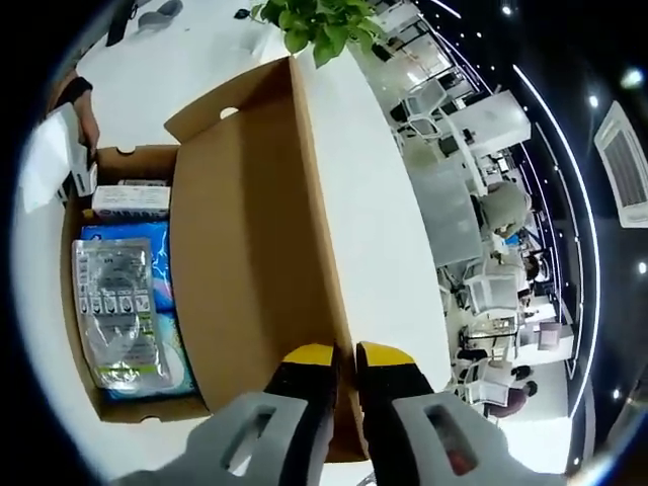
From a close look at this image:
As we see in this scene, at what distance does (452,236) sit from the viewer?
852 millimetres

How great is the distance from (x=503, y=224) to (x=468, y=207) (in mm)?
1540

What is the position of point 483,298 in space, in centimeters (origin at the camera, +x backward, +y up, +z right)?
(-176.2, -51.8, 147.8)

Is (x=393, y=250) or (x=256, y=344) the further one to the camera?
(x=393, y=250)

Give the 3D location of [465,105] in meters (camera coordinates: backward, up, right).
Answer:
(-3.786, 3.523, 3.200)

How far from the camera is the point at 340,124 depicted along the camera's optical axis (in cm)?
54.0

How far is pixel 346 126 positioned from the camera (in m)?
0.560

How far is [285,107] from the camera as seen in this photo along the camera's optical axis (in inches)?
6.21

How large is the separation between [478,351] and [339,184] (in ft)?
9.563

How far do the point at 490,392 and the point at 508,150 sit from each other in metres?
5.074

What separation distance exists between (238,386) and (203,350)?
4.5cm

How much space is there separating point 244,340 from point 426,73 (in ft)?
19.208

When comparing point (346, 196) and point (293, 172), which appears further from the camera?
point (346, 196)

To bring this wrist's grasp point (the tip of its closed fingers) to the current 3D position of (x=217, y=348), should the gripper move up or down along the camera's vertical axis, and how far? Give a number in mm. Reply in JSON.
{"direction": "down", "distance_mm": 30}

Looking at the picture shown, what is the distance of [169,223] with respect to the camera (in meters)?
0.186

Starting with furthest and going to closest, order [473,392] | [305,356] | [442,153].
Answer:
[442,153], [473,392], [305,356]

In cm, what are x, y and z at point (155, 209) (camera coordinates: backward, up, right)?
(-17.3, 4.2, -20.2)

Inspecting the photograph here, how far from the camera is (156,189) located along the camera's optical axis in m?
0.174

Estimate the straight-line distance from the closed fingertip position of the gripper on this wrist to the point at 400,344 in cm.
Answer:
42.4

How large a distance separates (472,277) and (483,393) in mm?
1434

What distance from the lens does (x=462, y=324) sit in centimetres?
265.4

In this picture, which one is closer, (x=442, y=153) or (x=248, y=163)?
(x=248, y=163)

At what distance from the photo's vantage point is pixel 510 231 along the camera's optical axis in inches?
70.56

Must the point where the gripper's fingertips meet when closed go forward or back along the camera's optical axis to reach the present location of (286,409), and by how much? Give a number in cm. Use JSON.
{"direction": "back", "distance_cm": 7.4}

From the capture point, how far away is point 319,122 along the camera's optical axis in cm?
48.1

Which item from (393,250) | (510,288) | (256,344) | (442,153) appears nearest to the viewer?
(256,344)

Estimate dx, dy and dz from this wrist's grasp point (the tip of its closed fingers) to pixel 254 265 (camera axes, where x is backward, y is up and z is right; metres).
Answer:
(-0.017, 0.042, -0.070)
